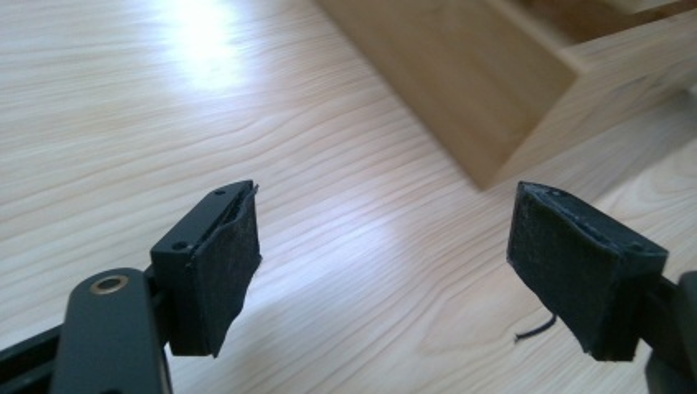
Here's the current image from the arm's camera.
Identify the one closer to the camera: the spot at (492, 334) or the spot at (285, 378).
the spot at (285, 378)
What distance separates the spot at (360, 378) from the camera? A rough figure will do. Spell it out.
one hundred twenty-six millimetres
Figure out the depth difference between the spot at (520, 304) and the closer spot at (324, 350)
A rough figure will do. Spell it out.
twenty-three millimetres
the spot at (129, 86) vs the spot at (83, 184), which is further away
the spot at (129, 86)
Judging from the image, how far is the spot at (492, 334) from the spot at (324, 350)? A rough figure will do. Spell it out.
sixty-eight millimetres
